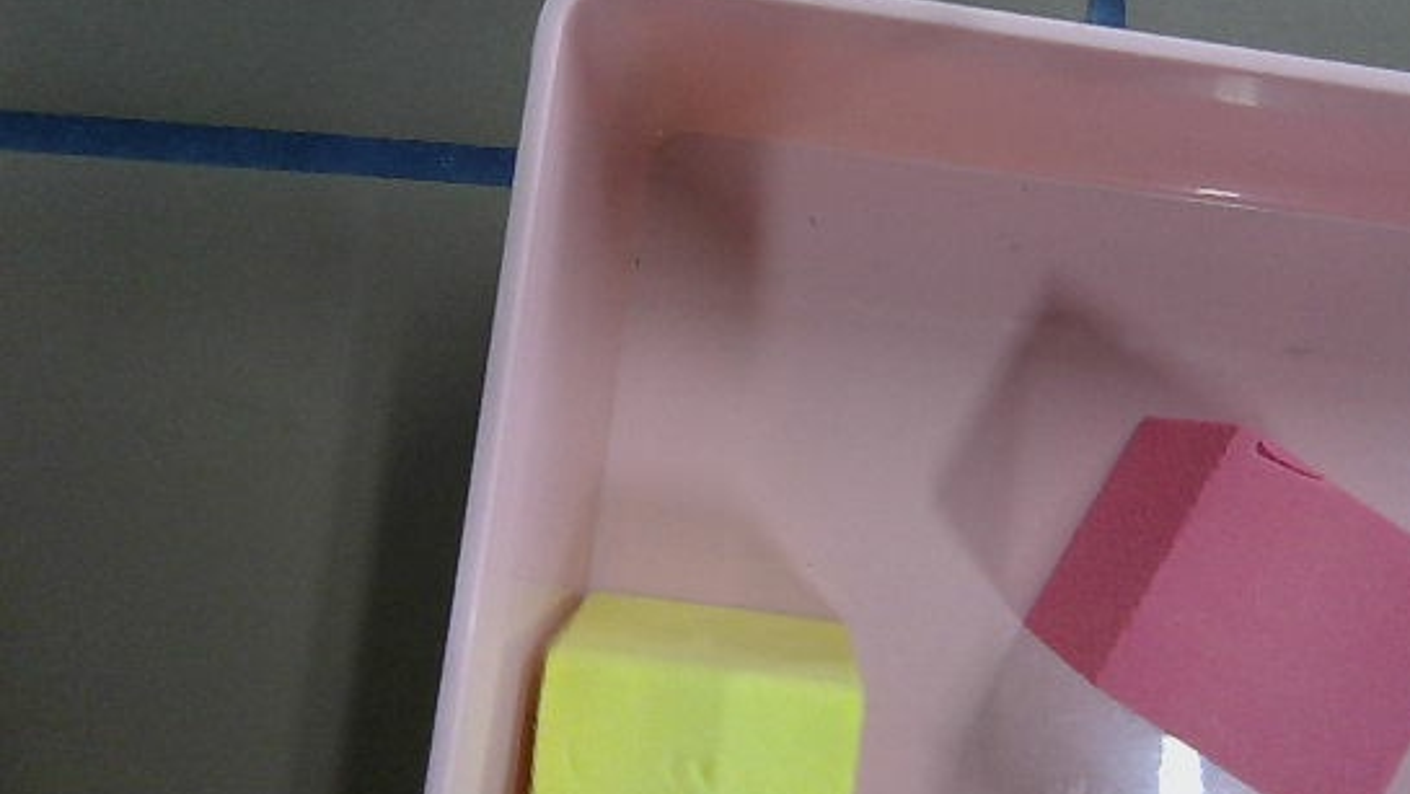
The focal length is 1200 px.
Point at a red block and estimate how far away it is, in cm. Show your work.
Location: (1232, 596)
Edges: (1181, 738), (1339, 490)
Size in pixels = sqrt((1339 - 1181)^2 + (738 - 490)^2) = 294 px
True size ≈ 6.0 cm
Distance from the camera = focal length * true size / size in pixels = 1200 * 6.0 / 294 = 24.5 cm
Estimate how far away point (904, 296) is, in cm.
30.8
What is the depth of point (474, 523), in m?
0.199
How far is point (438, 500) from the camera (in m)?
0.296
